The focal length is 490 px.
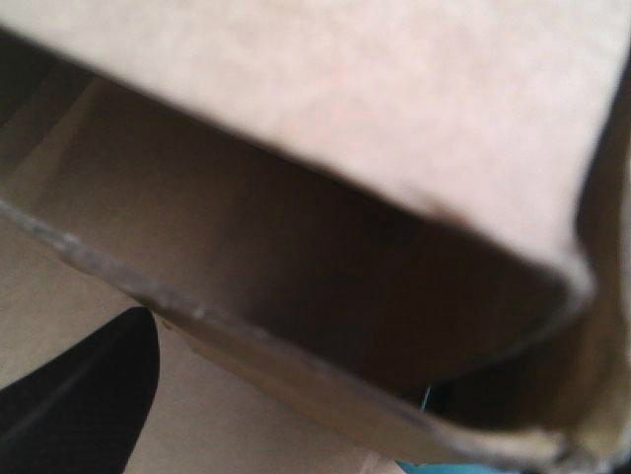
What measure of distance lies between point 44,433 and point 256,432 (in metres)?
0.155

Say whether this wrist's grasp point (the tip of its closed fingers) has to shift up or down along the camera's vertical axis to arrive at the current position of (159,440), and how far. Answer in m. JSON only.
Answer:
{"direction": "down", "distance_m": 0.068}

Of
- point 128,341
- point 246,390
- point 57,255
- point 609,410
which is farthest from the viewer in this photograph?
point 57,255

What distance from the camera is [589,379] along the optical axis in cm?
8.6

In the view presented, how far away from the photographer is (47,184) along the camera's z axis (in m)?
0.282

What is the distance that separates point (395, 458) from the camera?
199 mm

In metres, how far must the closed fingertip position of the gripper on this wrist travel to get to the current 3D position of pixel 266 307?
0.122

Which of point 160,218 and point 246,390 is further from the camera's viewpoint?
point 160,218

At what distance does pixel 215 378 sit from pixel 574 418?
0.173 m

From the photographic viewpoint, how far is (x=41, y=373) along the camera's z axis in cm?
8.7

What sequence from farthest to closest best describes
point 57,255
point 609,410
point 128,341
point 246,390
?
point 57,255 > point 246,390 > point 128,341 > point 609,410

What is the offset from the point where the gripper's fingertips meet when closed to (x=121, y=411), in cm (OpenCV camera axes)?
(-4.1, 0.9, -2.0)

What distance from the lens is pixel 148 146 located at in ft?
0.932

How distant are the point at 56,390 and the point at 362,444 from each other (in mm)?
155

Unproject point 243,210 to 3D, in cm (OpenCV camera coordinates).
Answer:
(-3.9, -0.2, 26.3)

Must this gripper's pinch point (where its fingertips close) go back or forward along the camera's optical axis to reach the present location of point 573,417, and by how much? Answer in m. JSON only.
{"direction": "back", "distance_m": 0.038}

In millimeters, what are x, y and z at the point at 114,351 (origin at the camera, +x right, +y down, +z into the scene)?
(-40, 27, 98)

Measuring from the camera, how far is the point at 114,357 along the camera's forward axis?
98mm

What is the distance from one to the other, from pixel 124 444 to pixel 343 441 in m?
0.129

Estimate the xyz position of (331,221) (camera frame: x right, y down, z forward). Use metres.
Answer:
(0.009, 0.004, 0.254)

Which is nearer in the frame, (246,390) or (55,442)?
(55,442)

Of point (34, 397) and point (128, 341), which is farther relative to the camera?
point (128, 341)

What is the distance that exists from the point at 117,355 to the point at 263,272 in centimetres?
14.9

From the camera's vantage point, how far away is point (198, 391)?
8.84 inches

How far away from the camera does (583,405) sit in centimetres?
8.2

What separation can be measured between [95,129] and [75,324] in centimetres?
11.7

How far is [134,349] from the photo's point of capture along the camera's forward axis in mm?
107
